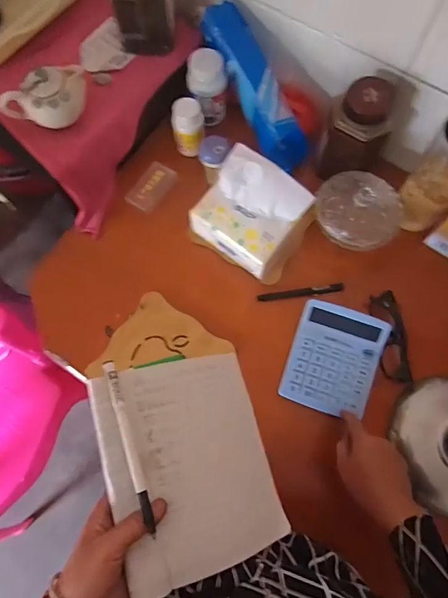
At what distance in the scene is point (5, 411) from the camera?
0.962 metres

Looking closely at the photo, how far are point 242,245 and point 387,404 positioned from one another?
302mm

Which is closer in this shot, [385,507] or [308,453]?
[385,507]

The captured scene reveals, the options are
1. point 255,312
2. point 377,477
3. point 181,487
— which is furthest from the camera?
point 255,312

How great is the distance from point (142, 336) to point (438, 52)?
54.9cm

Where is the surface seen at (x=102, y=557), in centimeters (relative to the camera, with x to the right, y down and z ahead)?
(-9.9, 21.1, 33.1)

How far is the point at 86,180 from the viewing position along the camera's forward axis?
631 millimetres

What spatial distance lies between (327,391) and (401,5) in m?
0.505

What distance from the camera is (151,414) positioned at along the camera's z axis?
40.1cm

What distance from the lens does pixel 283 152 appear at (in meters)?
0.648

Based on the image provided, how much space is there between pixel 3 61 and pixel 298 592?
2.655ft

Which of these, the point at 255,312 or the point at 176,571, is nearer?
the point at 176,571

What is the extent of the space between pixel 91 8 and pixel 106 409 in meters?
0.676

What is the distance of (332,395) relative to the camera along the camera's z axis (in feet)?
1.861

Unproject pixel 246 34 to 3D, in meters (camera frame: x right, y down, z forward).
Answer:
(0.035, -0.407, 0.624)

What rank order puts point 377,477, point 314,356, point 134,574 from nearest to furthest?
point 134,574
point 377,477
point 314,356

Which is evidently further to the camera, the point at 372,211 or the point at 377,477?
the point at 372,211

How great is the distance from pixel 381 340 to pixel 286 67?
1.486ft

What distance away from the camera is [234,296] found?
2.139 ft

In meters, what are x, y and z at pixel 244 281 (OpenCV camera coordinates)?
(0.033, -0.028, 0.646)

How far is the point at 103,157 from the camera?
639 mm

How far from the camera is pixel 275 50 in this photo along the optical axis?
64.0cm

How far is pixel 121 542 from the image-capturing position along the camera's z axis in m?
0.339
